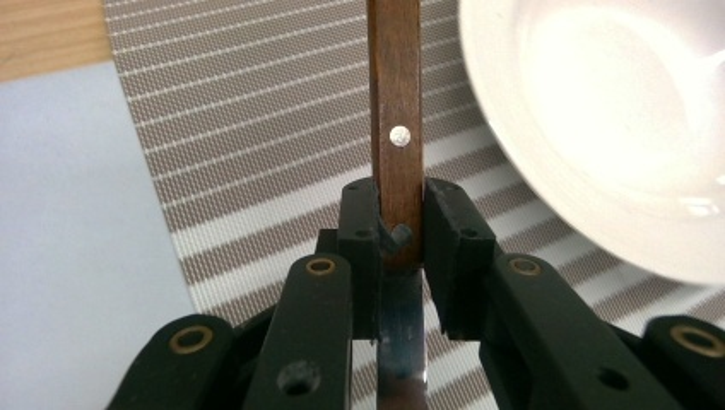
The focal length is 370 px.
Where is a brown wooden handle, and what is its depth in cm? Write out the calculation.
Position in the image: (395, 200)
Opposite edges: (372, 135), (421, 134)
Apparent size = sqrt((421 - 372)^2 + (135 - 134)^2) = 49 px
Physical size ≈ 1.3 cm
Depth = focal length * physical size / apparent size = 370 * 1.3 / 49 = 9.8 cm
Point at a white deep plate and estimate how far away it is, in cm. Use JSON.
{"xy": [597, 72], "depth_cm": 20.6}
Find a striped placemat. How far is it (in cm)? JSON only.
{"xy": [243, 72], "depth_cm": 17.7}
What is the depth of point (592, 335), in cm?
5.4
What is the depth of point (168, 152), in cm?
16.1
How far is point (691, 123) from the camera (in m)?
0.206
